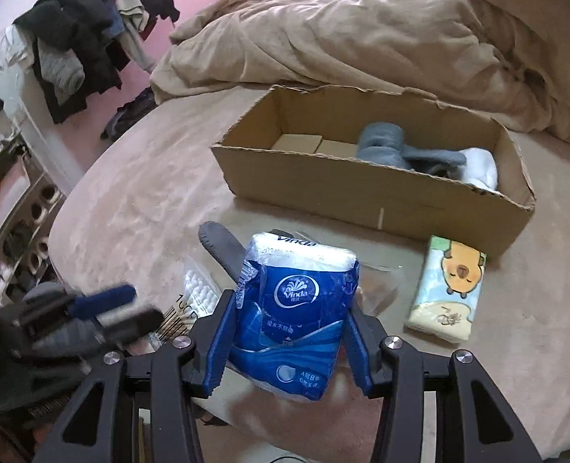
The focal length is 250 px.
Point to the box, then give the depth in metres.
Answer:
[371, 192], 0.157 metres

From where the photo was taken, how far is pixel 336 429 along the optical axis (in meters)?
0.123

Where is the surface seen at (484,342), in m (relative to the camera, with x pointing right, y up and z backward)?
(0.142, -0.079, -0.121)

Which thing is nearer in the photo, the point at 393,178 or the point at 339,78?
the point at 393,178

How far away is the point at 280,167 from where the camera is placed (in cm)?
17.7

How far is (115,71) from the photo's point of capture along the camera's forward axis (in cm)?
85.8

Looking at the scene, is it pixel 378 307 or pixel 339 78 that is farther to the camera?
pixel 339 78

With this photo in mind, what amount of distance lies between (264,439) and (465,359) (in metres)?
0.150

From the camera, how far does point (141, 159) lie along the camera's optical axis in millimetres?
371

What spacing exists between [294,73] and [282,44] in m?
0.065

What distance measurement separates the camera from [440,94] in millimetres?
285

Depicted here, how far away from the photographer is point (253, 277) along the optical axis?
10.9 centimetres

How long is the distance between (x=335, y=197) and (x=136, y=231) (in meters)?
0.234

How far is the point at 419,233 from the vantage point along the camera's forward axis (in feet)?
0.553

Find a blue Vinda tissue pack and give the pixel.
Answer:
(295, 317)

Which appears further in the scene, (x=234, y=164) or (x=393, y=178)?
(x=234, y=164)

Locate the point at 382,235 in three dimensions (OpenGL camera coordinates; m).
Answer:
(0.078, -0.003, -0.187)

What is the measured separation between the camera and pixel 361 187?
158 millimetres

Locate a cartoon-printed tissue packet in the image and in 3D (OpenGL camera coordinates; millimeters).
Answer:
(448, 288), at (103, -37, -130)

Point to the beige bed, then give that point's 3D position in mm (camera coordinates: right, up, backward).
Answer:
[150,208], at (-170, 29, -280)

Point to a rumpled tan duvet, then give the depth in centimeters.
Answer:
(371, 35), 27.7 centimeters

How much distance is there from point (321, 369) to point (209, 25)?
715 millimetres
